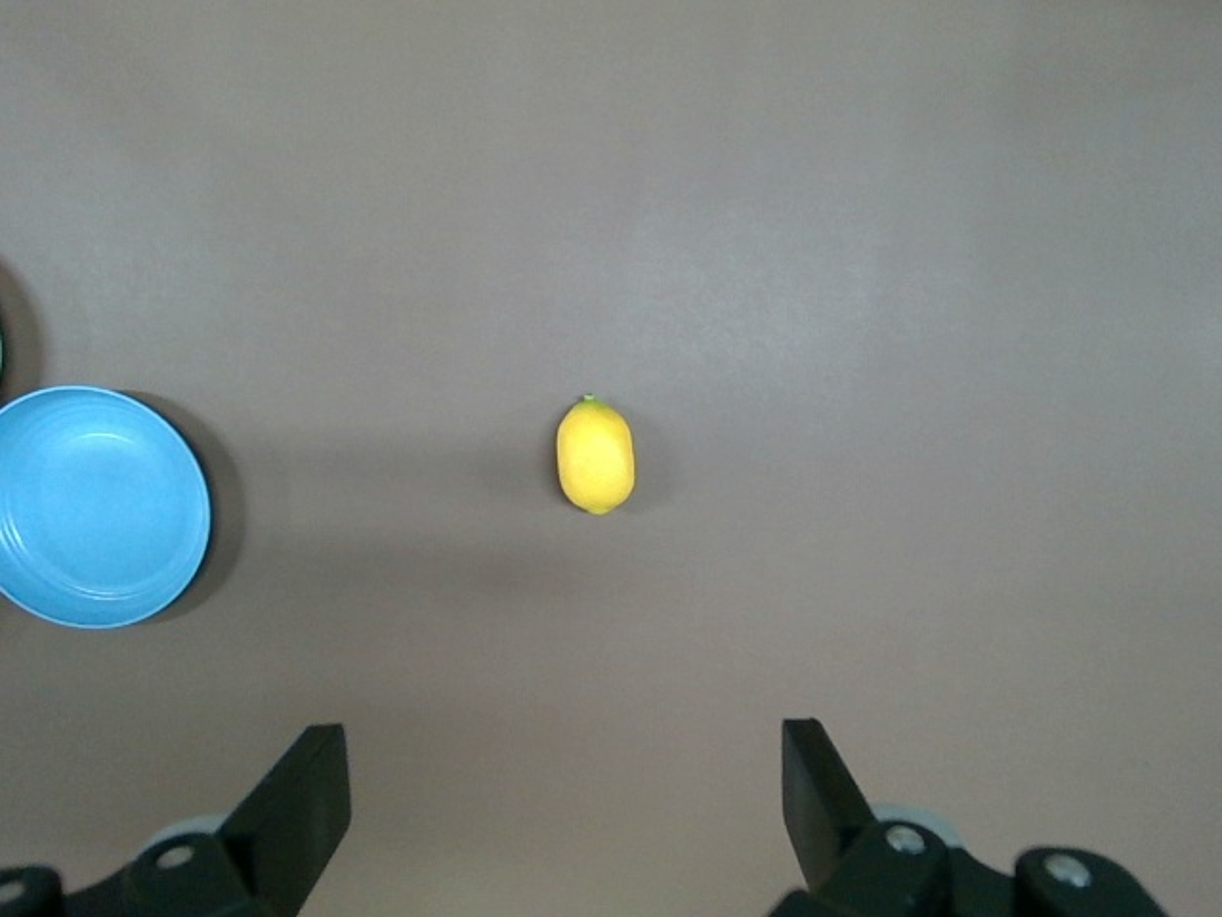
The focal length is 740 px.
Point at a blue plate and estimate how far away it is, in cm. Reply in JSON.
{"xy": [104, 491], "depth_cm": 60.1}
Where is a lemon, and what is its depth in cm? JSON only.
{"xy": [596, 463], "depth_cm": 54.8}
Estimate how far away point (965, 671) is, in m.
0.633
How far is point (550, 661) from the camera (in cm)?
62.9
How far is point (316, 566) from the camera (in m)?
0.618
